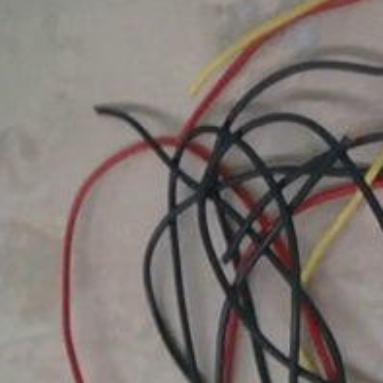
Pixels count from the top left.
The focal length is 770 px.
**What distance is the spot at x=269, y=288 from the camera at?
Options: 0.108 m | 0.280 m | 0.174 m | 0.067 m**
0.280 m

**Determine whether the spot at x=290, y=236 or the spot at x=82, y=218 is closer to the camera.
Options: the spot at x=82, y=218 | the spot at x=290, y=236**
the spot at x=290, y=236

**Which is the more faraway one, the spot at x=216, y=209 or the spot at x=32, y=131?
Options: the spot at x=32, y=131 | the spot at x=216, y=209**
the spot at x=32, y=131

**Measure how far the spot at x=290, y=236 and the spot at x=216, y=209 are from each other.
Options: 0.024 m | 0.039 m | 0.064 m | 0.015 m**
0.039 m

